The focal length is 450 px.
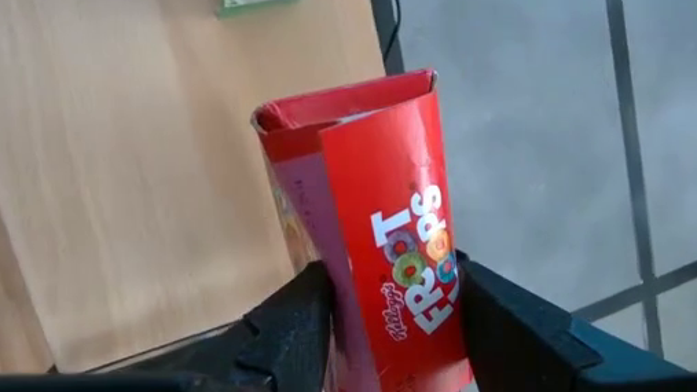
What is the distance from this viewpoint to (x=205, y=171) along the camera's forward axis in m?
0.22

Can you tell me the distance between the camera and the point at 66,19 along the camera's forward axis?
0.20m

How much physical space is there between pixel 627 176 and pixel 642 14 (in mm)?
591

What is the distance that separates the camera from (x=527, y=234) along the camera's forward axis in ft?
4.96

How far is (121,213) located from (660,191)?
1.97m

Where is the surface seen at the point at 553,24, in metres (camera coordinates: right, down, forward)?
(0.688, -0.577, 1.478)

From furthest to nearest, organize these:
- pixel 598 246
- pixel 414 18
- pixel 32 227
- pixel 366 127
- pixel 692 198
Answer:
pixel 692 198 → pixel 598 246 → pixel 414 18 → pixel 32 227 → pixel 366 127

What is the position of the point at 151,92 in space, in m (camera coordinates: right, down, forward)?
(-0.094, -0.049, 0.214)

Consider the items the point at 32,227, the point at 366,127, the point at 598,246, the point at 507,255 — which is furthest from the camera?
the point at 598,246

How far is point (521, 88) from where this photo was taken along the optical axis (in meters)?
1.46

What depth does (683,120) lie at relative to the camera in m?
1.69

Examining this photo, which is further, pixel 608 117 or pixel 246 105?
pixel 608 117

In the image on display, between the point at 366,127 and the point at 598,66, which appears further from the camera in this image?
the point at 598,66

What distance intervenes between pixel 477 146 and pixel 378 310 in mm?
1411

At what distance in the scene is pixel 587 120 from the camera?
155.3 cm

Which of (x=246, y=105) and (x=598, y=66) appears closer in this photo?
(x=246, y=105)

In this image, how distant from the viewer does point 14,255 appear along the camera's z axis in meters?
0.20

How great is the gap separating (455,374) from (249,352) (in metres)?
0.05

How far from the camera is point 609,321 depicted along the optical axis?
1658 millimetres

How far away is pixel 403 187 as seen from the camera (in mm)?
83

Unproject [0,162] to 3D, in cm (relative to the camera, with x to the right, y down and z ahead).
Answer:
(-15.4, -1.5, 19.9)

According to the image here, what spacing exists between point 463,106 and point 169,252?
1.30 metres

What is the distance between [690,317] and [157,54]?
225.7 centimetres
